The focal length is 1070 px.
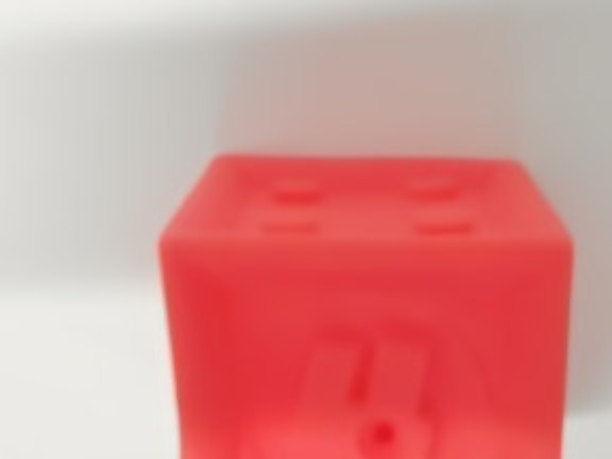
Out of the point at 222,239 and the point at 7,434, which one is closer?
the point at 222,239

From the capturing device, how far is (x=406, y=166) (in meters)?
0.18

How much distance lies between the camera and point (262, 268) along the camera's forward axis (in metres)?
0.14

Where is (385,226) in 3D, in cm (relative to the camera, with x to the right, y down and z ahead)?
(1.1, 0.0, 14.5)

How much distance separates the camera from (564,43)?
18.0 centimetres

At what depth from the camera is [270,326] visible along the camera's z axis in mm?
139

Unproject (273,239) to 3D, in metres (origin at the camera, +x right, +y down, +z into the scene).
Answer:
(-0.004, 0.001, 0.138)

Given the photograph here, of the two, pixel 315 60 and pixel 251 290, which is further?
pixel 315 60

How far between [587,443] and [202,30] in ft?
0.34

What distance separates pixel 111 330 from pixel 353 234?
0.242 feet

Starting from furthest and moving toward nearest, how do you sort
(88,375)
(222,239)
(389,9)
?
(88,375), (389,9), (222,239)

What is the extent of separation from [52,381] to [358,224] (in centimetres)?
8.3

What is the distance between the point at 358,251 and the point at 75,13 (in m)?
0.07

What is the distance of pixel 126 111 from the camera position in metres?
0.19

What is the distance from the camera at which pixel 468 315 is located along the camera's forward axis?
0.14 metres

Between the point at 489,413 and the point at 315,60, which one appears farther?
the point at 315,60

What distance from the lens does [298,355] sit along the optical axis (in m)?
0.14

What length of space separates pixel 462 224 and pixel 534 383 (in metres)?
0.02

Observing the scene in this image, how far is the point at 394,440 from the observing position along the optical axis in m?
0.14

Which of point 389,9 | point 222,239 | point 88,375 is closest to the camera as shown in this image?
point 222,239

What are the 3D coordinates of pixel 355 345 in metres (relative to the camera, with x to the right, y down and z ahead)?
(0.007, 0.015, 0.141)

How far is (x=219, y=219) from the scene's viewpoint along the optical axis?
0.15 meters

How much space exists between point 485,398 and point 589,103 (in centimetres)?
6.4
